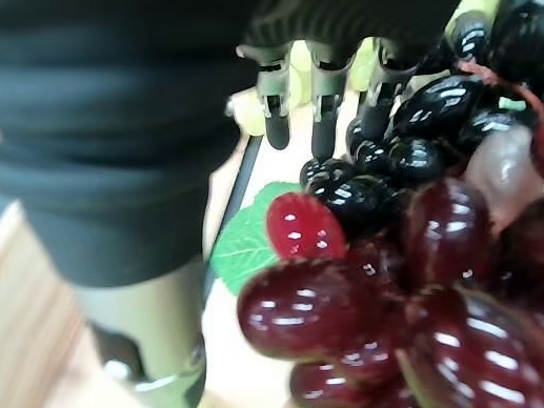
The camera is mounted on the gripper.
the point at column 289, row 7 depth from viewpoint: 0.06 m
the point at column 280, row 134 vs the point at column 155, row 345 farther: the point at column 280, row 134
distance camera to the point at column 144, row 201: 0.05 m
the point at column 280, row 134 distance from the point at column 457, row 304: 0.12 m
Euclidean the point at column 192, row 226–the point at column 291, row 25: 0.05 m
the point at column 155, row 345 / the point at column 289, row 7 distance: 0.07 m
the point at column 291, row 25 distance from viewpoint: 0.07 m
